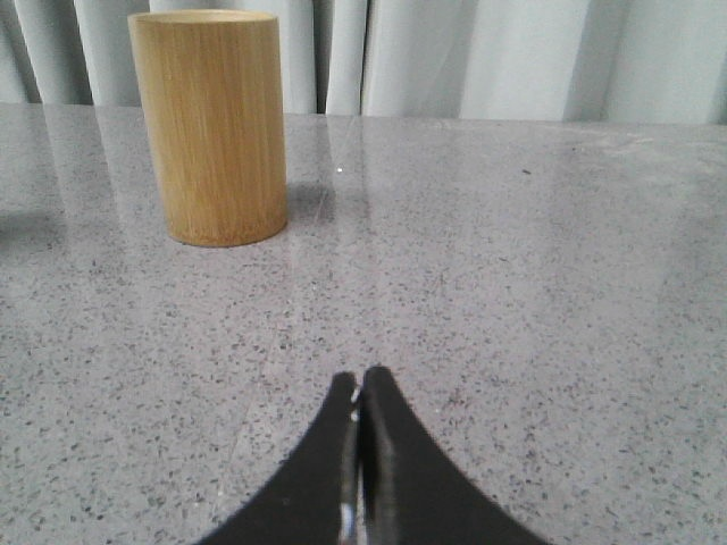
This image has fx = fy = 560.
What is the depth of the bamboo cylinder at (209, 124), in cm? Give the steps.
Actual span ~ 7.9 cm
Edges: (147, 128), (283, 121)
Span in the image = sqrt((283 - 147)**2 + (128 - 121)**2) = 136 px
Distance from the camera = focal length * actual span / span in the image = 560 * 7.9 / 136 = 32.5 cm
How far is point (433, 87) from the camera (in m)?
0.671
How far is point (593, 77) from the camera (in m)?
0.647
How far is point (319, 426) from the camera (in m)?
0.089
